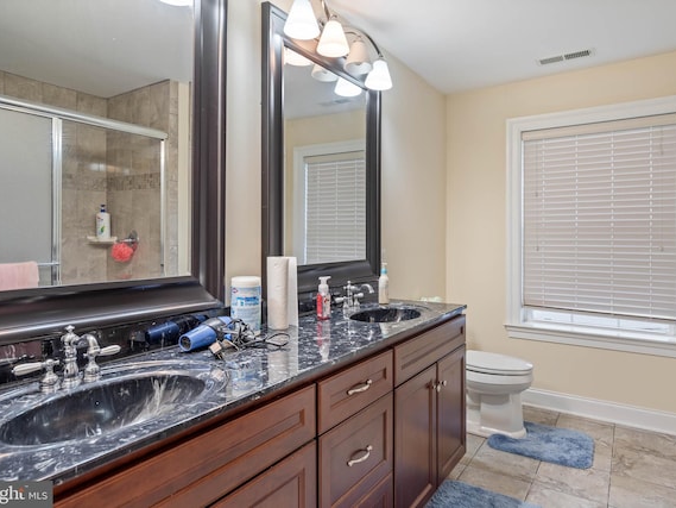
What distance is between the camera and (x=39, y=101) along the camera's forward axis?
1.14 metres

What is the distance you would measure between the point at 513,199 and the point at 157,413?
9.40 ft

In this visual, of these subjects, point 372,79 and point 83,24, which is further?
point 372,79

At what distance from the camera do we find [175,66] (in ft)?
4.70

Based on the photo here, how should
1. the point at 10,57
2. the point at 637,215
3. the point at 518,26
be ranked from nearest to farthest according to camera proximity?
the point at 10,57 < the point at 518,26 < the point at 637,215

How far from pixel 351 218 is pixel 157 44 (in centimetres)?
121

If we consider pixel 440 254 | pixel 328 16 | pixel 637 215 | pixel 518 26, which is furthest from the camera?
pixel 440 254

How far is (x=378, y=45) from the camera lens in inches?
101

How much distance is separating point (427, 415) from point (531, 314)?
71.1 inches

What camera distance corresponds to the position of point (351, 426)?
1.32m

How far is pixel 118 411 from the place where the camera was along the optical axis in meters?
1.04

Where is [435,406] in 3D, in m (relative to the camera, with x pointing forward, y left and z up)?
(1.90, -0.43, -0.67)

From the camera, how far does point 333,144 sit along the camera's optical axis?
7.16 ft

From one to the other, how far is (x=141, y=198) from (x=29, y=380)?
567mm

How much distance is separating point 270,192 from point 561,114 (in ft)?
7.65

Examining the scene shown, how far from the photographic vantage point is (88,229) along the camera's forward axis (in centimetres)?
122

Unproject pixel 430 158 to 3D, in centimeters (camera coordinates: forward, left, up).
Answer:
(322, -69, 71)

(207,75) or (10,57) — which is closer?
(10,57)

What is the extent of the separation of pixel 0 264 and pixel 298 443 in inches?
32.9

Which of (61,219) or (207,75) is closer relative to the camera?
(61,219)

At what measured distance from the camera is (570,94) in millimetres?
2974

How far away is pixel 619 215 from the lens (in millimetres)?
2851

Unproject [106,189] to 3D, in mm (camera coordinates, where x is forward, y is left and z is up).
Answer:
(1250, 654, 181)
